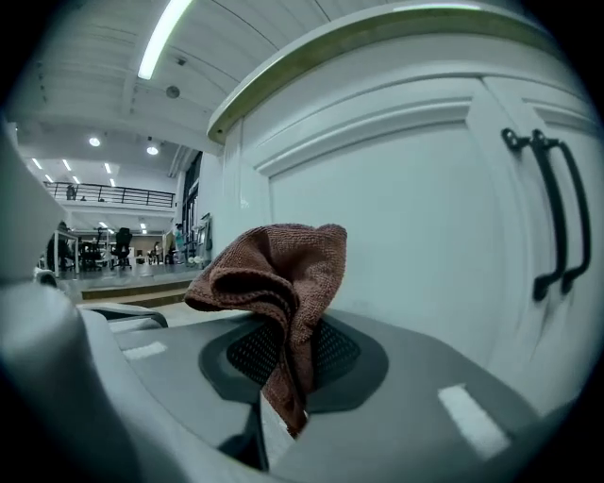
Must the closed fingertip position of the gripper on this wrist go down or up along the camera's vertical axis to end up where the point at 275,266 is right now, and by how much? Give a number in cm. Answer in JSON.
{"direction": "up", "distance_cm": 3.2}

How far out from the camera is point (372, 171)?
96 mm

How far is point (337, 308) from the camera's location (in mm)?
108

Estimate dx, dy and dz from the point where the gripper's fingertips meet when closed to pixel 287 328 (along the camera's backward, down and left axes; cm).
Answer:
(2.8, 0.4, 0.1)

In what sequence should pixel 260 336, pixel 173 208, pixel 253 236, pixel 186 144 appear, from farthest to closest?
pixel 173 208 > pixel 186 144 > pixel 253 236 > pixel 260 336

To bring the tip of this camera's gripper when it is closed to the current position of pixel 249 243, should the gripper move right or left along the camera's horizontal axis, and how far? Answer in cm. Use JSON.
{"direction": "left", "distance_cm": 3.1}

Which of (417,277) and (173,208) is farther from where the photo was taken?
(173,208)

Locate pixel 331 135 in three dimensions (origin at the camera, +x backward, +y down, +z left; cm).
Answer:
(-10.7, -8.9, -2.7)

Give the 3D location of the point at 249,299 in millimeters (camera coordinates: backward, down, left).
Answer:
(-74, 35, 29)

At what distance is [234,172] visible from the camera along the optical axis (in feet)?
0.603

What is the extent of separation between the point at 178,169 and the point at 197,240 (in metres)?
4.381

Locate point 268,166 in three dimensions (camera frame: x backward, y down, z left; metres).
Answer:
(-0.147, -0.078, 0.036)

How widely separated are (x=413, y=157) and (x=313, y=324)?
13.3 centimetres

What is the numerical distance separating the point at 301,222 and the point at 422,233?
95mm

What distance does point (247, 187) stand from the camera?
16.5 centimetres

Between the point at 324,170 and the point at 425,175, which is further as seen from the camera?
the point at 324,170

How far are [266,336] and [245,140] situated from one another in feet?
0.761

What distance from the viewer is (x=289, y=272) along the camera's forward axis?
0.095 m

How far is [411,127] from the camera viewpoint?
0.077 metres

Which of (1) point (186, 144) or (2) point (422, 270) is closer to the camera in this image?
(2) point (422, 270)

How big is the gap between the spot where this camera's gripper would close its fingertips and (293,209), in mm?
83

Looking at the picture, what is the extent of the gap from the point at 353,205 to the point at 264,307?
0.093 m

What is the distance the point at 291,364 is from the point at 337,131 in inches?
7.29

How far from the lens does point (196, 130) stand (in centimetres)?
199.5

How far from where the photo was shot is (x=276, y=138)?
0.465ft

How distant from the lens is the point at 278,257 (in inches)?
3.73

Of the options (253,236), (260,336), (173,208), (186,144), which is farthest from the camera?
(173,208)
